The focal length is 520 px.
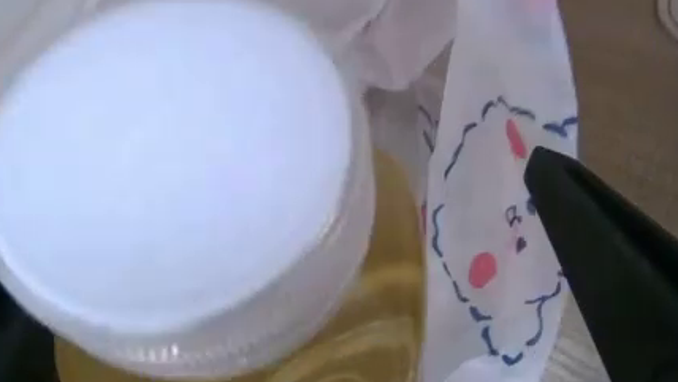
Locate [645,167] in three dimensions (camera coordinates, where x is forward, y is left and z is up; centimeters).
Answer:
(23.1, -12.9, 1.0)

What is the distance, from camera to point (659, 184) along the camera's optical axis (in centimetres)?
22.7

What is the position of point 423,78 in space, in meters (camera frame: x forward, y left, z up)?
(0.234, -0.037, 0.050)

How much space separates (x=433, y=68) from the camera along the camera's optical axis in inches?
9.13

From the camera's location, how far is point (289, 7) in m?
0.23

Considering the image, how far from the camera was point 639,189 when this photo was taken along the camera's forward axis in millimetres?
227

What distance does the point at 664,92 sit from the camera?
0.816ft

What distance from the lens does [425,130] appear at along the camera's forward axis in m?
0.23

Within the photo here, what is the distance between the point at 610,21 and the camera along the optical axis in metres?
0.27

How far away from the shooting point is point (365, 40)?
0.767ft

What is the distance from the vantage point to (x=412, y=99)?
0.23 m
